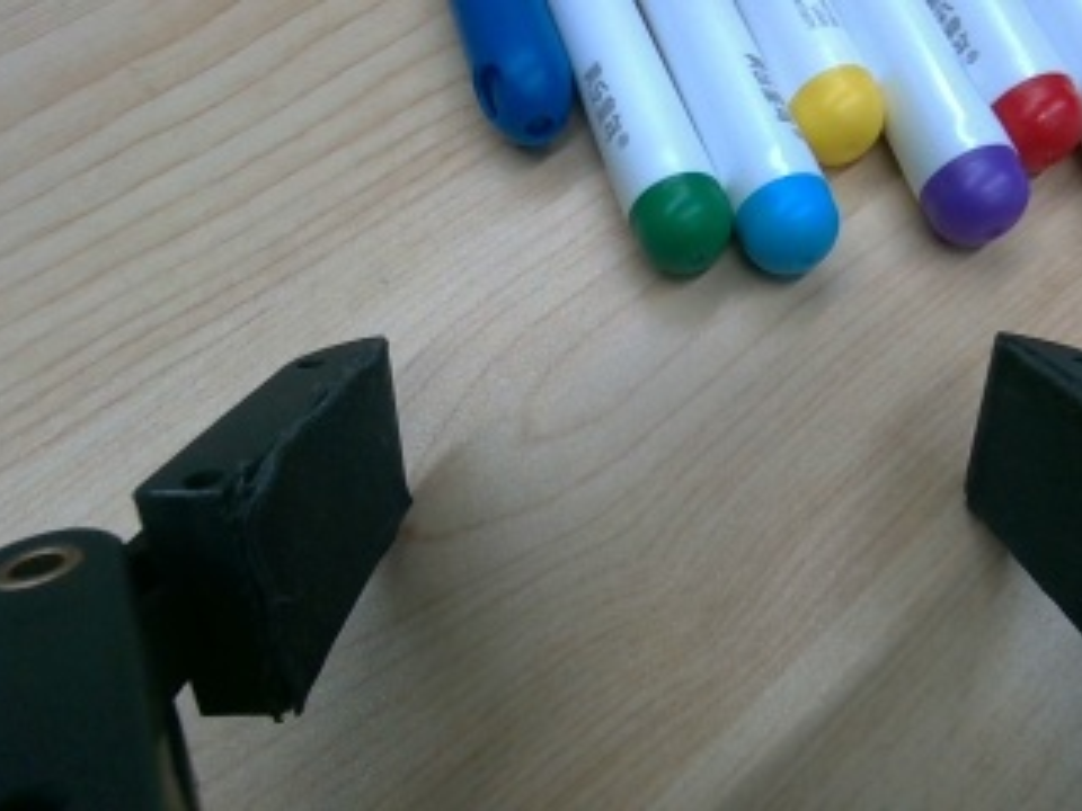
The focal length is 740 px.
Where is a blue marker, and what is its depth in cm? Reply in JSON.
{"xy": [508, 38], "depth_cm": 11.9}
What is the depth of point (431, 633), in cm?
9.5
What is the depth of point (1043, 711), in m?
0.089
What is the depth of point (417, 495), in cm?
10.3
